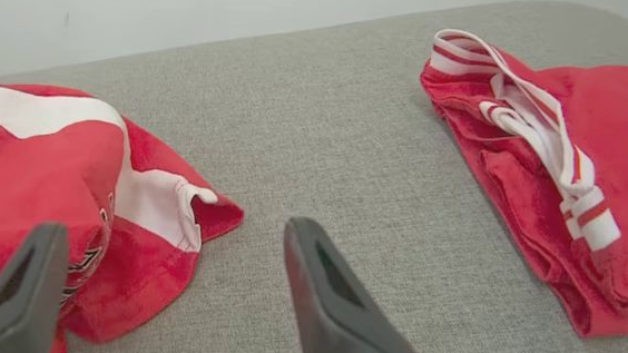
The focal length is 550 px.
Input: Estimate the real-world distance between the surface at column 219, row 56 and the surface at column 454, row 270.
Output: roughly 26.9 centimetres
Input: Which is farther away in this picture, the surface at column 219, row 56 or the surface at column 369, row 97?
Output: the surface at column 219, row 56
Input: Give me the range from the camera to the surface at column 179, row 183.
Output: roughly 22.9 centimetres
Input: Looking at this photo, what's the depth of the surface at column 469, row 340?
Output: roughly 20.9 centimetres
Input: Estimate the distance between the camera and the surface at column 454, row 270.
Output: roughly 23.3 centimetres
